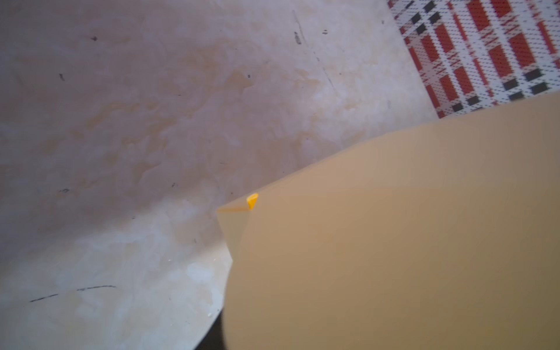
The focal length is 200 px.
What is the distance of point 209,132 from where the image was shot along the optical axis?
22.6 cm

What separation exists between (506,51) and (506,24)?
51 mm

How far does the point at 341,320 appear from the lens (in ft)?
0.213

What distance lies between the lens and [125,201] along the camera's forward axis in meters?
0.177

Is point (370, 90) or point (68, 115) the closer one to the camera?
point (68, 115)

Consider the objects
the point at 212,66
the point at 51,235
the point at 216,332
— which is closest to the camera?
the point at 216,332

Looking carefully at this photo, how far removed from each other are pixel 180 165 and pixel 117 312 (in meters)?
0.125

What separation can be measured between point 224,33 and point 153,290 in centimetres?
28.7

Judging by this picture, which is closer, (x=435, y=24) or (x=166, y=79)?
(x=166, y=79)

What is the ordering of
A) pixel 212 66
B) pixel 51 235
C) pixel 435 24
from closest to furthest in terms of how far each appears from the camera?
pixel 51 235 → pixel 212 66 → pixel 435 24

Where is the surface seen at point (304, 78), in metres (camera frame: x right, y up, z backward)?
(0.032, 0.142, -0.317)

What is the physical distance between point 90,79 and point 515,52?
0.757 m

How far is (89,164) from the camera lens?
171mm

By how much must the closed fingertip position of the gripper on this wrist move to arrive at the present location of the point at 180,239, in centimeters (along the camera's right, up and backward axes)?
(-10.0, -1.0, -9.7)

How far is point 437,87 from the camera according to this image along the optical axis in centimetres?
56.1

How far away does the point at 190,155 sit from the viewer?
8.33 inches

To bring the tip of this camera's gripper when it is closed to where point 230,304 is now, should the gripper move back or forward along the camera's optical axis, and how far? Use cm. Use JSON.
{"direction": "back", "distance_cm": 2.1}

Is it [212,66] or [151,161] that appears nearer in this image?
[151,161]

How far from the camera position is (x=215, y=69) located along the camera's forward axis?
0.247 metres

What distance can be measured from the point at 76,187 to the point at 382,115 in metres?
0.459

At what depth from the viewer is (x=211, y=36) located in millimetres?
253

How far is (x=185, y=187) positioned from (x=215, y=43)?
0.178 m

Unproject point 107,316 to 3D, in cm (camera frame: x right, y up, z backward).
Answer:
(-14.0, -10.7, -15.7)

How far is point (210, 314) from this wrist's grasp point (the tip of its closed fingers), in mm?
141

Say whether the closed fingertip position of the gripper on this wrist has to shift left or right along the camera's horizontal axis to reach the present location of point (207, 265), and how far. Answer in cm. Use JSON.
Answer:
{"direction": "left", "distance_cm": 7.6}

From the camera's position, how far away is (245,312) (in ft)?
0.228

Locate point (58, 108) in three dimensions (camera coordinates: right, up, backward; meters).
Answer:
(-0.194, 0.052, -0.169)
